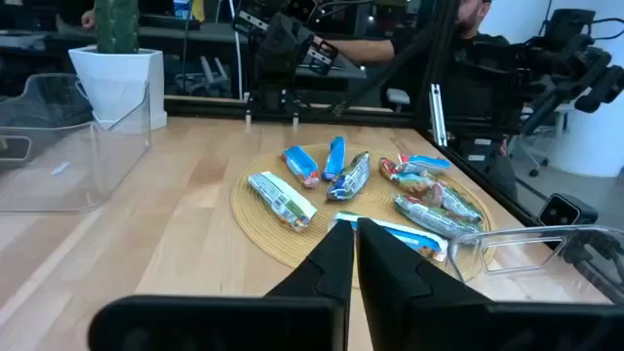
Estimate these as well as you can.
**Distance between the surface at <259, 41> and the surface at <166, 138> please
(A) 90 mm (B) 152 mm (C) 53 mm (D) 258 mm**
(D)

**Roughly how far is the surface at <239, 123> from the surface at <404, 201> in the actual scene?
(A) 102 mm (B) 449 mm (C) 274 mm (D) 167 mm**
(B)

**If you measured from the camera, how much farther would the surface at <259, 41> be than the surface at <404, 201>?
(A) 71 mm (B) 123 mm**
(B)

**what is distance of the surface at <461, 234> to the camera
(A) 366 mm (B) 216 mm**
(A)

**nearer the camera? the surface at <239, 123> or the surface at <277, 189>
(A) the surface at <239, 123> (B) the surface at <277, 189>**
(B)

